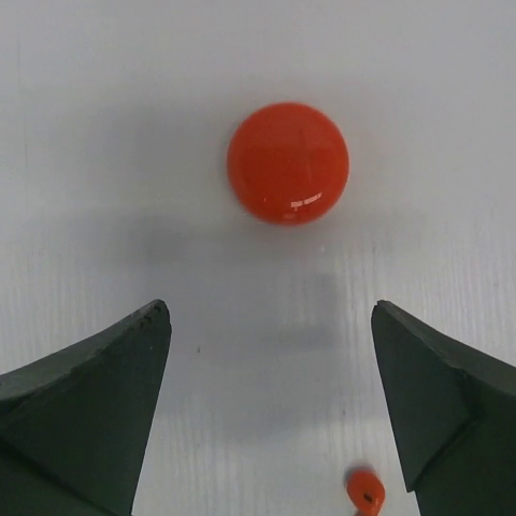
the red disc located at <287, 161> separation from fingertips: 6cm
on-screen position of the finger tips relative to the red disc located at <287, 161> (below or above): below
